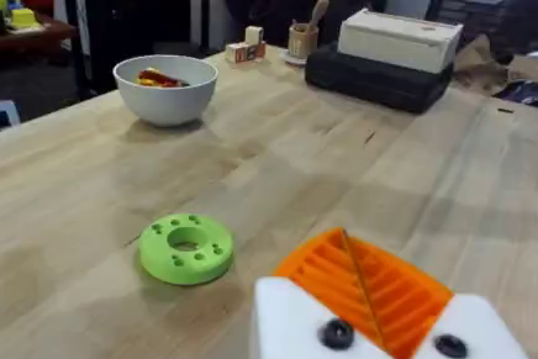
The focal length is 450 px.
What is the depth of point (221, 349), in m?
0.350
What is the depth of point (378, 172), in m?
0.596
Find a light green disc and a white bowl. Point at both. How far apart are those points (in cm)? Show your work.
Light green disc: at (184, 241), depth: about 44.2 cm
White bowl: at (168, 106), depth: about 61.6 cm
Offset in the image plane: about 18.4 cm
Depth offset = 61.6 - 44.2 = 17.4 cm
Distance = sqrt(offset in the image plane^2 + depth offset^2) = sqrt(18.4^2 + 17.4^2) = 25.3 cm
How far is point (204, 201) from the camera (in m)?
0.515
